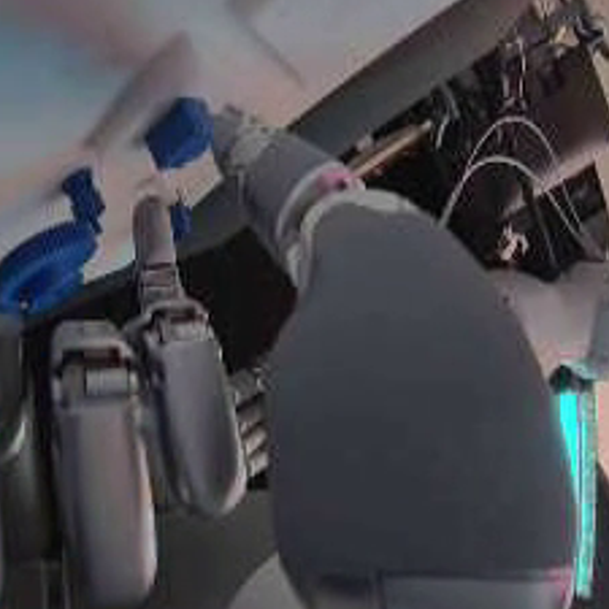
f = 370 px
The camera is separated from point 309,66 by 0.165 m.
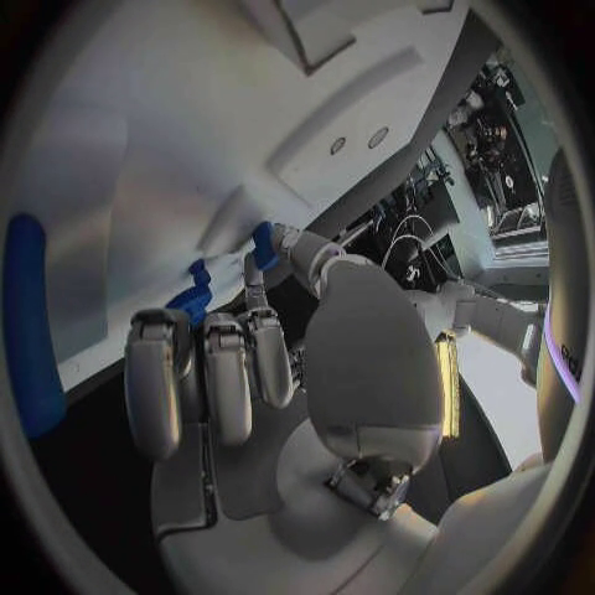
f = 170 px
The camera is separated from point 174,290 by 0.127 m.
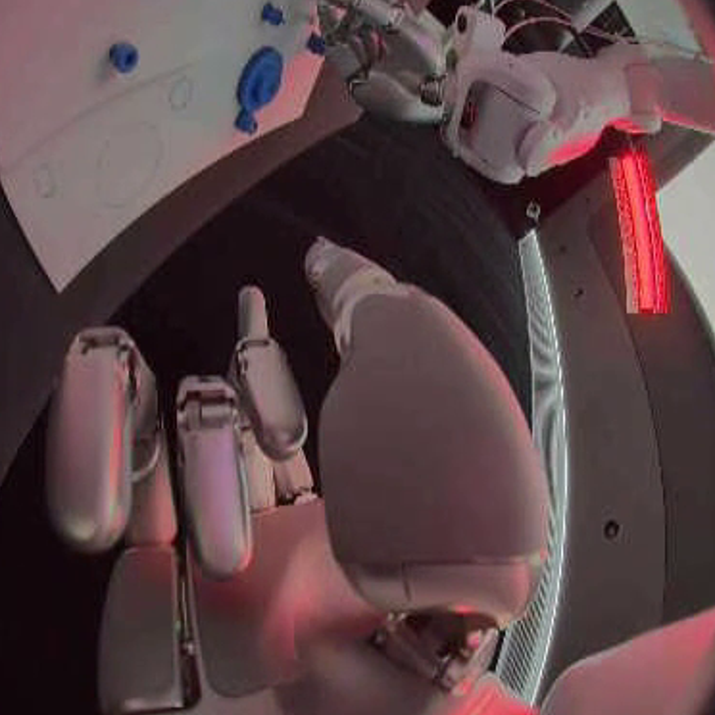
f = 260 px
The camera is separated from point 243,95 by 0.189 m.
